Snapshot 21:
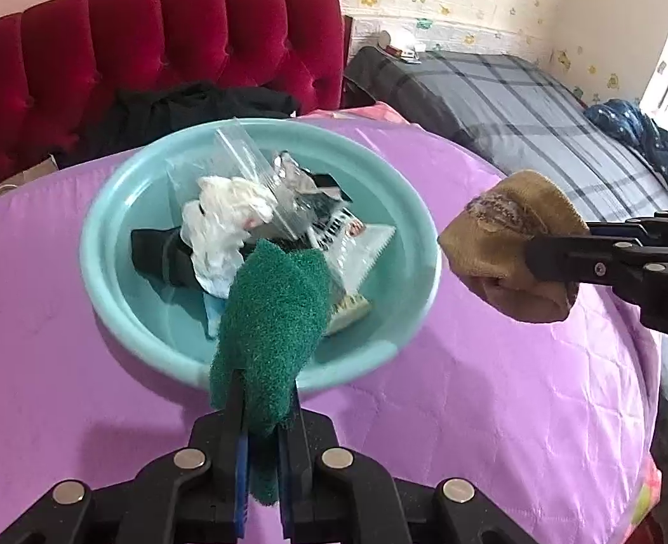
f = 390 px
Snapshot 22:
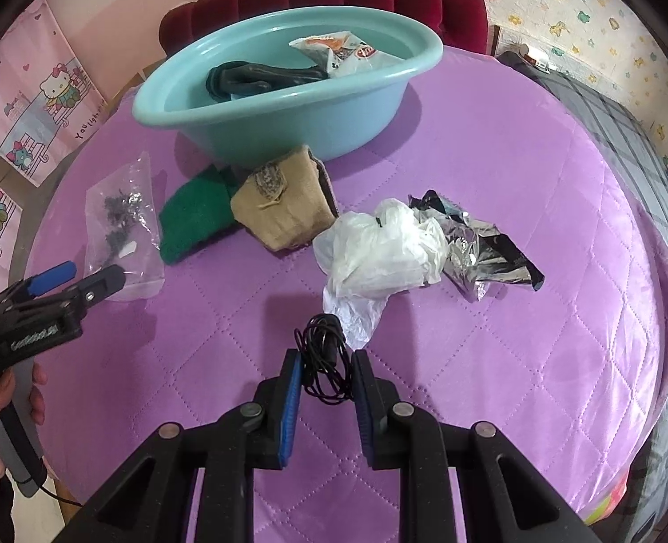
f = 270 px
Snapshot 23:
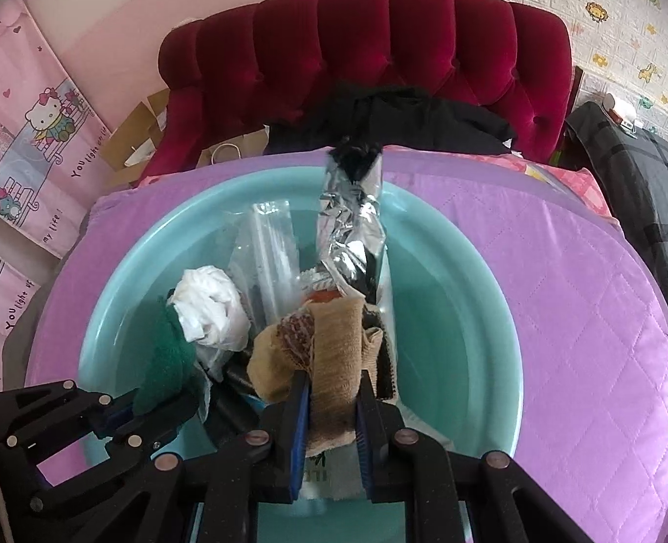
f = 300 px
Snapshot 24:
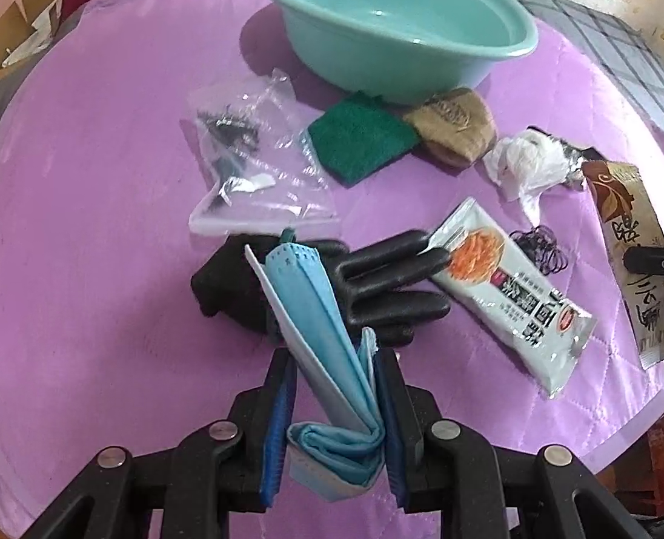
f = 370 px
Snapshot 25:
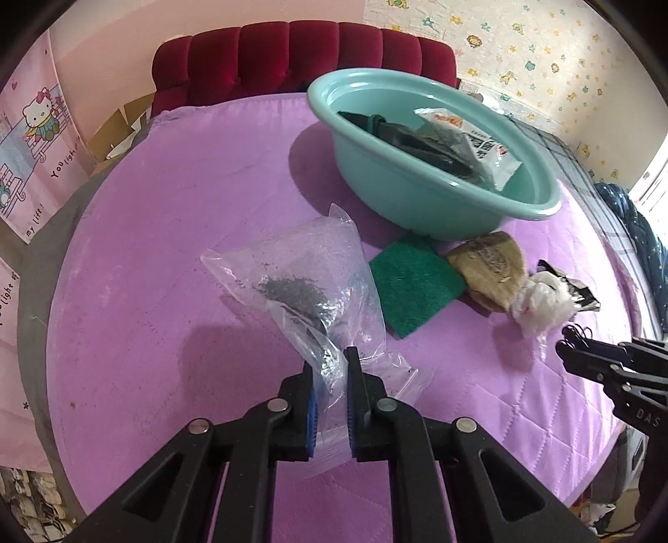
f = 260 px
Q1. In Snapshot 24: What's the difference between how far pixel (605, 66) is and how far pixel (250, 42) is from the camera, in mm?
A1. 547 mm behind.

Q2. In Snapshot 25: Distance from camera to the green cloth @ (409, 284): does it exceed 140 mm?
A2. Yes

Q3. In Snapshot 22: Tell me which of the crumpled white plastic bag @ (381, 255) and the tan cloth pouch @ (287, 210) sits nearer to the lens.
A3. Pretty sure it's the crumpled white plastic bag.

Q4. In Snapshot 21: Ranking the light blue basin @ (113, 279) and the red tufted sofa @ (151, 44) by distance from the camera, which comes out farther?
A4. The red tufted sofa is the farther one.

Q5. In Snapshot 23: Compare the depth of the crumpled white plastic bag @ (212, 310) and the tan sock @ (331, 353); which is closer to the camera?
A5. The tan sock is nearer.

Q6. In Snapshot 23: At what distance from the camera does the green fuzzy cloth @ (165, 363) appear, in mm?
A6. It's about 123 mm away.

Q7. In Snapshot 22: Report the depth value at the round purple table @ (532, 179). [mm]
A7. About 190 mm from the camera.

